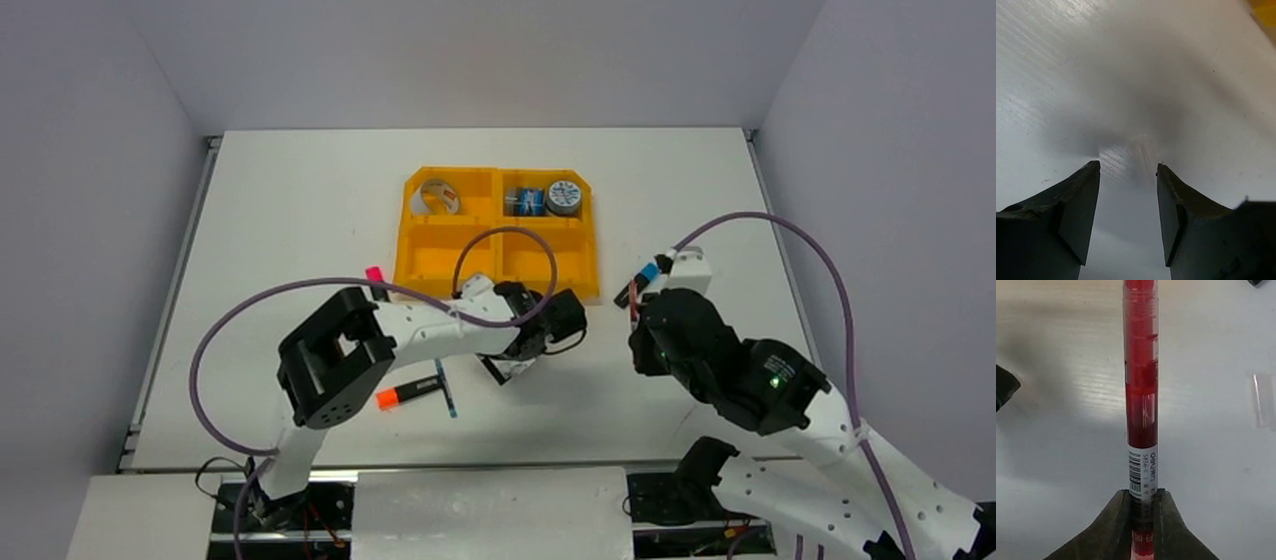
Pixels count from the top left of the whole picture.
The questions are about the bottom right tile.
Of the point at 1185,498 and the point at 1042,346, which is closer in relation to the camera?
the point at 1185,498

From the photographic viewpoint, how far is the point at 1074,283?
354 mm

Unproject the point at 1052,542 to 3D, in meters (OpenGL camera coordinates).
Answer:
(-0.069, -0.103, -0.347)

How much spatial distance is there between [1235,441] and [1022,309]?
208 mm

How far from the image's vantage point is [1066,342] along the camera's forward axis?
35.3 cm

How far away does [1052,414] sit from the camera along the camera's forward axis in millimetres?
352

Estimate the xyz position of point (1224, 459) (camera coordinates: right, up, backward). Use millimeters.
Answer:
(69, -31, -323)

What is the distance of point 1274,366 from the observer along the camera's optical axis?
319 mm

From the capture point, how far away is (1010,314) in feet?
1.194

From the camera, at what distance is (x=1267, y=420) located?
318 millimetres

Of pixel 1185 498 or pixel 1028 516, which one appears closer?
pixel 1185 498

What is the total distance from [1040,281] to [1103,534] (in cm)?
30.6

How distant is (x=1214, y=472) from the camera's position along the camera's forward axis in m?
0.324

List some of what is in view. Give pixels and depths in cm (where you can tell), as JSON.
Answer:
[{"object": "small clear scrap", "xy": [1263, 399]}, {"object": "red pen", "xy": [1142, 355], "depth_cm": 11.7}]

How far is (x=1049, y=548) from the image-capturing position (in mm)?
348

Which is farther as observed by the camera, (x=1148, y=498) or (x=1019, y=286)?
(x=1019, y=286)

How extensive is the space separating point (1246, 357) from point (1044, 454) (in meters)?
0.182

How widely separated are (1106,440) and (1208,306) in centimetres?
13.4
